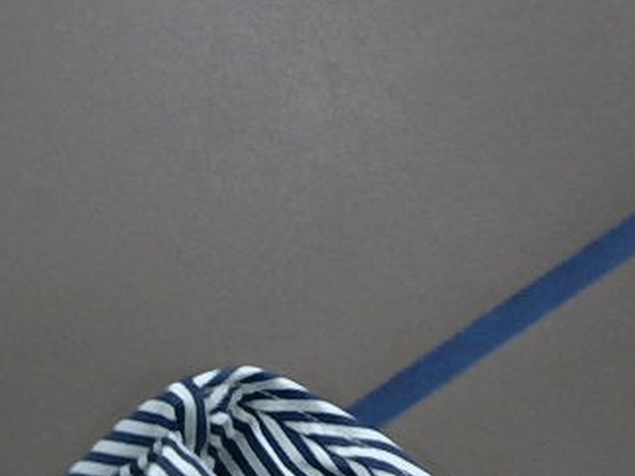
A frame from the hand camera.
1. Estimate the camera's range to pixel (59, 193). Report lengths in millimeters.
About 284 millimetres
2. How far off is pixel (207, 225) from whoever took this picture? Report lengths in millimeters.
About 276 millimetres
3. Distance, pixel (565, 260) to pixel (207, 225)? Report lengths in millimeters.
About 106 millimetres
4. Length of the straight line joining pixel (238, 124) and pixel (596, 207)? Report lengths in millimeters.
About 111 millimetres
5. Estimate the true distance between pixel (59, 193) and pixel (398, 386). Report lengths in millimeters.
About 121 millimetres
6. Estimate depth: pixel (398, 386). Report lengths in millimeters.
About 255 millimetres
